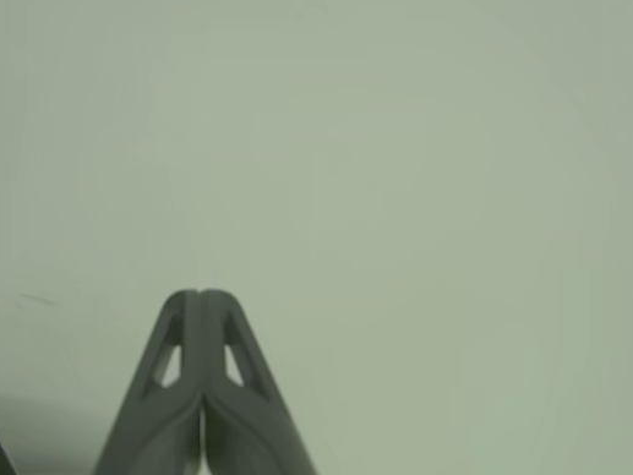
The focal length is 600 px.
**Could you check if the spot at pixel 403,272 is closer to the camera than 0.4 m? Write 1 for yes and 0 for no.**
0

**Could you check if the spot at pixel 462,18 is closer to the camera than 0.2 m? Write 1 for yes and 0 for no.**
0

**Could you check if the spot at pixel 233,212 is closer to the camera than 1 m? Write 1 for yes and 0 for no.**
1

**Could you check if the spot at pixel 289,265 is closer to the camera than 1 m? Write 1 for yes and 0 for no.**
1

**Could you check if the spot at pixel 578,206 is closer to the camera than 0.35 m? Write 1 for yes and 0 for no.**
0

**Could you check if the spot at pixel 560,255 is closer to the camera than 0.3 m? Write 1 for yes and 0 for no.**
0

